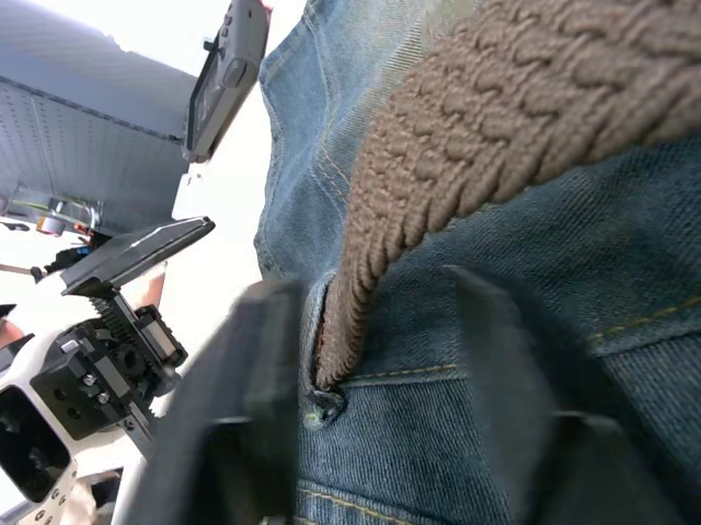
**How far does the camera sit from the spot at pixel 307,135, in inches?**
10.5

**How far away does the spot at pixel 390,426 sit from the point where this was shot, in inches?**
4.4

**What depth does the camera see the spot at pixel 267,269 at, in inches?**
9.6

**If you stretched a string from the spot at pixel 647,438 straight to the spot at pixel 390,426, how long would it be, in inches?**
2.4

**Not the pixel distance, the real one: how far is the spot at pixel 393,158 from the spot at pixel 677,424, in inches?**
2.5

**The spot at pixel 307,135 from the spot at pixel 608,312, distance, in inches?**
8.6

